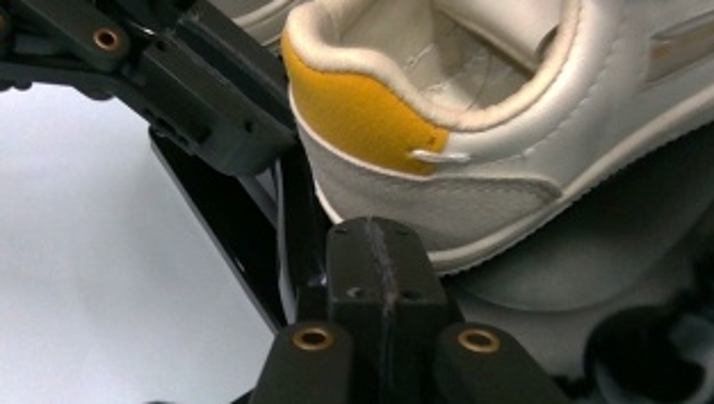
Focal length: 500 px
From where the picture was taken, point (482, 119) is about 0.104 m away.
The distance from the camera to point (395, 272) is 0.084 m.
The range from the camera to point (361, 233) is 0.098 m.
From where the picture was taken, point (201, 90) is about 0.118 m away.
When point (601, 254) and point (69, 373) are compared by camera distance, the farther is point (69, 373).
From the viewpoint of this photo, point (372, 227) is 0.102 m away.
